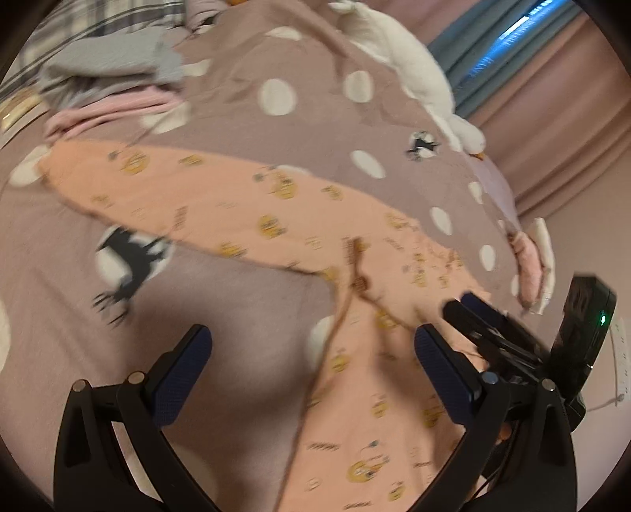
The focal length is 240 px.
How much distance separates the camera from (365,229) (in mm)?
320

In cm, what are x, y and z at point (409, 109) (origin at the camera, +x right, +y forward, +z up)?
(21.6, 45.6, 34.3)

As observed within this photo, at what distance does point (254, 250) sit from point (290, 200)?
0.085 metres

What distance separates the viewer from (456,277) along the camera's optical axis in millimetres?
383

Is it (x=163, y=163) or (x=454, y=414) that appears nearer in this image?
(x=454, y=414)

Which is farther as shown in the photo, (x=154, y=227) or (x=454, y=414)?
(x=154, y=227)

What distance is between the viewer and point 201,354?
94mm

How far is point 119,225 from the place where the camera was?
16.2cm

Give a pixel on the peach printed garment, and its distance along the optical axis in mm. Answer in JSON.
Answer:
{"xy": [245, 205], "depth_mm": 244}

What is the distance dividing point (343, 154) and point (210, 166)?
0.232 metres

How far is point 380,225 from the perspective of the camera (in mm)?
340

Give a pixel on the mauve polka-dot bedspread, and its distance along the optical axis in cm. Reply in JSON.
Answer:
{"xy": [252, 118], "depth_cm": 31.1}

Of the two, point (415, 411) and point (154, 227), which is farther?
point (415, 411)

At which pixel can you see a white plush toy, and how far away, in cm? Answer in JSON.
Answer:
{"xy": [406, 67], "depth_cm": 44.5}

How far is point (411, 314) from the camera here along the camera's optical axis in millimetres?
281

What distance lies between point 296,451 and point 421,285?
0.861 ft

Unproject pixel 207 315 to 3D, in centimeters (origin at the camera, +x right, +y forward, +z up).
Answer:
(-8.6, 17.6, -4.6)

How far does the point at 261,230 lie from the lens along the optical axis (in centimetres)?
24.0

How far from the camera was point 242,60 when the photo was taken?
301 millimetres

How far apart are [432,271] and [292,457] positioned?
1.046ft
